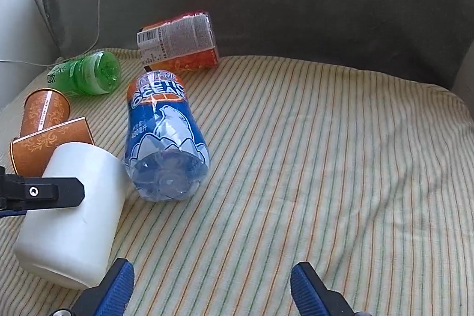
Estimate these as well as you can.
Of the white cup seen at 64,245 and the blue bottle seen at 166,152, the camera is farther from the blue bottle.
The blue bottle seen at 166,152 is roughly 5.7 centimeters across.
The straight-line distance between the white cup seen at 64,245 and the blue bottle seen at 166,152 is 9.1 centimeters.
